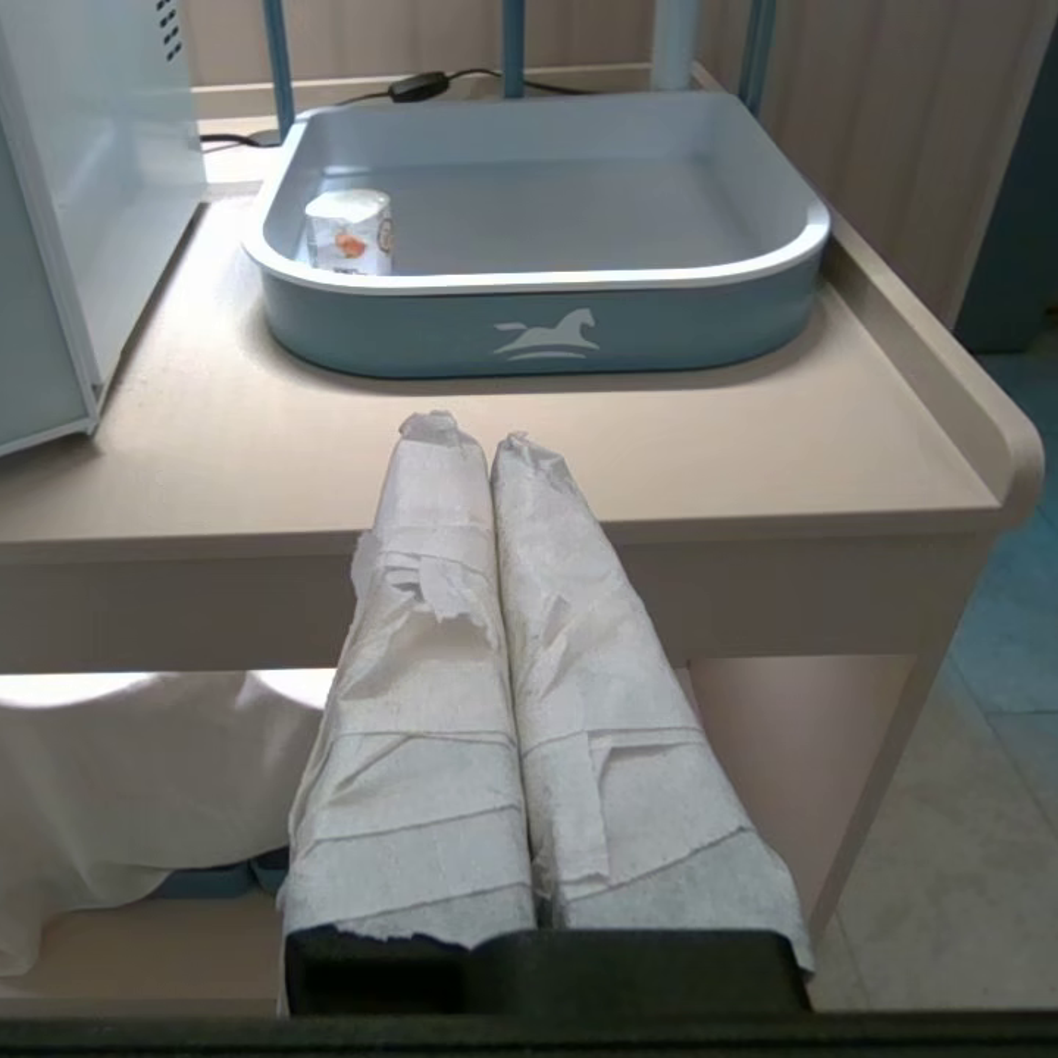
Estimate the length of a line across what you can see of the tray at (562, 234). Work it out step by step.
Real size: about 33.3 cm
Endpoints: (246, 249), (829, 223)
Size in pixels = sqrt((829 - 246)^2 + (249 - 223)^2) = 584 px
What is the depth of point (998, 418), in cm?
43.6
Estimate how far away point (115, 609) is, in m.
0.482
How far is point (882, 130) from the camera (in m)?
0.987
